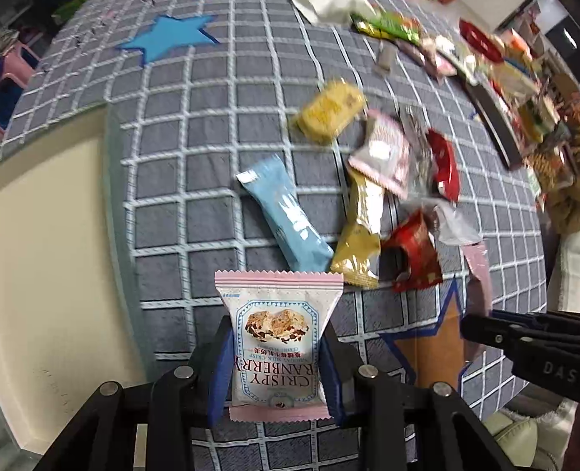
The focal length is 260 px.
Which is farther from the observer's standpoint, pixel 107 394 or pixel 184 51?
pixel 184 51

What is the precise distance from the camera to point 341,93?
212mm

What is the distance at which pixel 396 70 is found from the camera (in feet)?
0.847

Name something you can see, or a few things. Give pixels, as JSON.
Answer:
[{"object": "cream tray", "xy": [31, 266]}]

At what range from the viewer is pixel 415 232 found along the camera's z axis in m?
0.177

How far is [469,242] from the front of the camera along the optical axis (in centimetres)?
14.6

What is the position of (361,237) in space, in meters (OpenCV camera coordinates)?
(0.054, 0.001, 0.187)

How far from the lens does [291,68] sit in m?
0.223

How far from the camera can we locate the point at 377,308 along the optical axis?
0.192m

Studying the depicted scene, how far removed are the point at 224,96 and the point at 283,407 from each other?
0.776ft

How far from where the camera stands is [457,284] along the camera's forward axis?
0.701ft

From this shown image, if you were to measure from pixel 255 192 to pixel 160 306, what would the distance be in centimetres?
10.6

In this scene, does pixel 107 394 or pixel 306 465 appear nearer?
pixel 107 394

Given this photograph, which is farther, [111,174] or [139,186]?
[139,186]

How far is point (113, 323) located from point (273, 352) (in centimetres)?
13.4

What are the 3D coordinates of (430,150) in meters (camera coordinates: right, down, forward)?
(0.134, -0.084, 0.210)

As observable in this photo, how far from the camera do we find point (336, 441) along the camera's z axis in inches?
6.39

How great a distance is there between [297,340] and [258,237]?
9.8 centimetres
